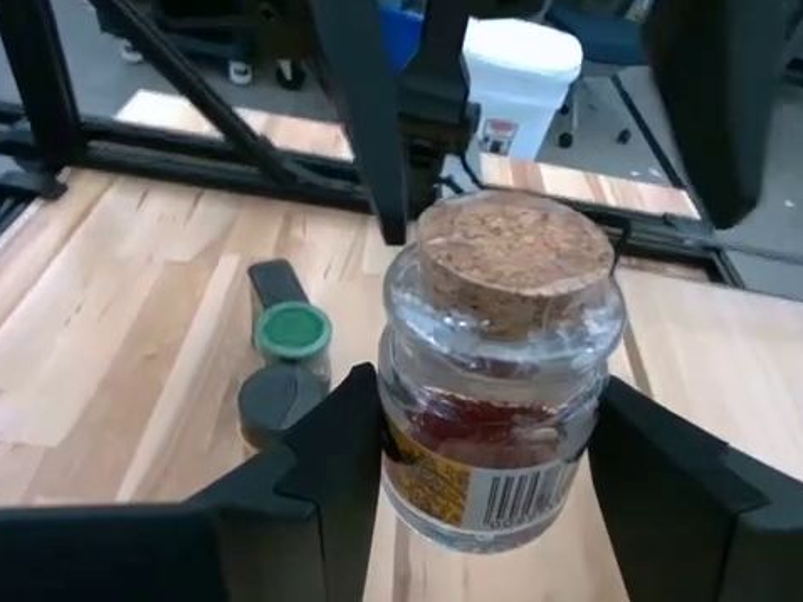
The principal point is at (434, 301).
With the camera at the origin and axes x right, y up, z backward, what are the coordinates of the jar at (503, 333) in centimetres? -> 1.0, -0.4, -7.7
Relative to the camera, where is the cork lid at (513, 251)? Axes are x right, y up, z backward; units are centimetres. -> 1.2, 0.8, -8.2
